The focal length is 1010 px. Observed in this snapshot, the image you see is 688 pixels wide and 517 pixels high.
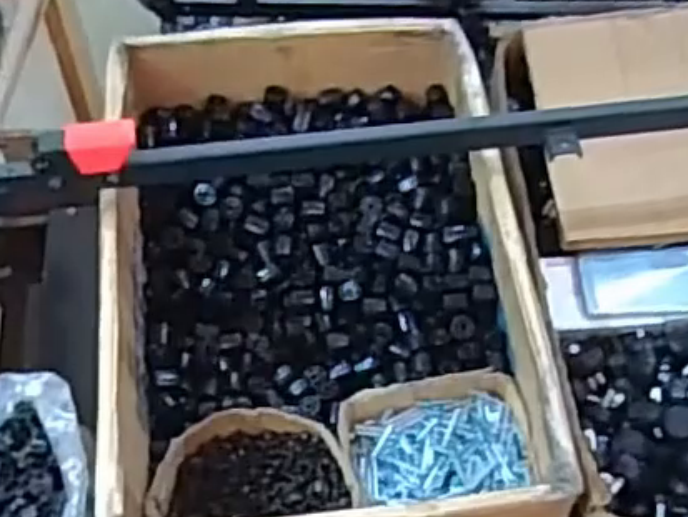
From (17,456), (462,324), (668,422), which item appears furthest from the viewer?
(462,324)

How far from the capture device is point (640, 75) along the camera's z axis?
40.48 inches

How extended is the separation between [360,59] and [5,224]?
43.0 cm

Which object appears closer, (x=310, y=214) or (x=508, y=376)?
(x=508, y=376)

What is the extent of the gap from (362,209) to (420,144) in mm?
85

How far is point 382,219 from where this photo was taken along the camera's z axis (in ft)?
3.238

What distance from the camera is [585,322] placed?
91.9cm

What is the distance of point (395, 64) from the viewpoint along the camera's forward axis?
3.461ft

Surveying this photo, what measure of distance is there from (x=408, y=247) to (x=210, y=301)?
19.5cm

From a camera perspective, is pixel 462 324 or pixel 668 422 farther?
pixel 462 324

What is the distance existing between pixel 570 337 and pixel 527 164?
0.173 m

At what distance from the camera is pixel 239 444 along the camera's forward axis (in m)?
0.863

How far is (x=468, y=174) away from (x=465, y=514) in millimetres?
387

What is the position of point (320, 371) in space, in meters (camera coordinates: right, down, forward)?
(-0.021, 0.104, 0.929)

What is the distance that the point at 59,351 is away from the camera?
3.387 feet

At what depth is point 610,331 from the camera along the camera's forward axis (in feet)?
3.025

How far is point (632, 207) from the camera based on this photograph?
0.949 metres

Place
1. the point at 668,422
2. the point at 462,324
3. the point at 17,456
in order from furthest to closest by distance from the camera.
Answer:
the point at 462,324 > the point at 668,422 > the point at 17,456

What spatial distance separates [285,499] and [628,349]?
32.6 cm

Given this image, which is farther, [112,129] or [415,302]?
[415,302]

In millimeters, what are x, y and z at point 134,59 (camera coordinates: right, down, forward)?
(-204, -193, 1009)

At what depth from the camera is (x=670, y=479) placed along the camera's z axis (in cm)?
80.0

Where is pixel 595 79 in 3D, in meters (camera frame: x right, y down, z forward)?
(0.258, -0.183, 1.031)
